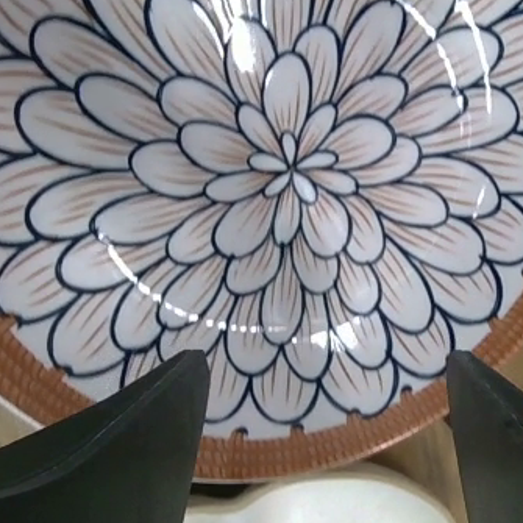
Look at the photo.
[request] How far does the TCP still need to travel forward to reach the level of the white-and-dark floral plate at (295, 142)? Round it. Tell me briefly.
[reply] Around 3 in to go.
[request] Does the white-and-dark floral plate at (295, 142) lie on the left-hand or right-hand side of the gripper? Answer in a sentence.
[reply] That's left.
